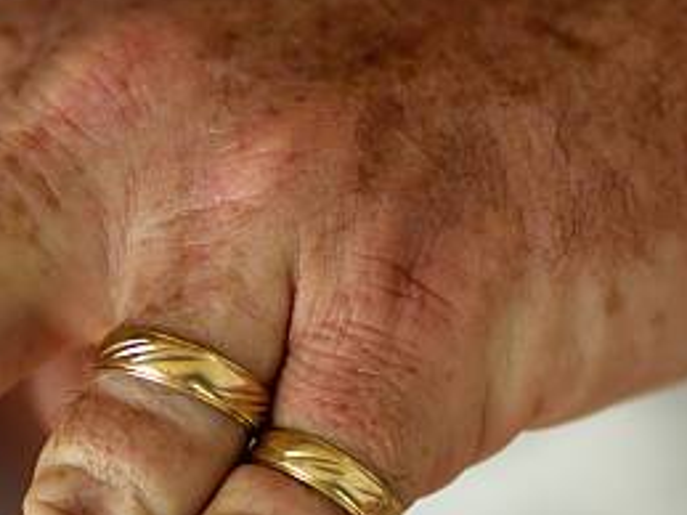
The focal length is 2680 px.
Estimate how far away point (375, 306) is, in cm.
34.8
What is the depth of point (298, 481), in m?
0.333
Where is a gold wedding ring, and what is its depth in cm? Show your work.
Location: (187, 372)
Endpoints: (104, 341), (266, 404)
Size in the image = sqrt((266 - 104)^2 + (404 - 341)^2) = 174 px
Actual size ≈ 2.2 cm
Distance = focal length * actual size / size in the image = 2680 * 2.2 / 174 = 33.9 cm
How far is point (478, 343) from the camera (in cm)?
35.5
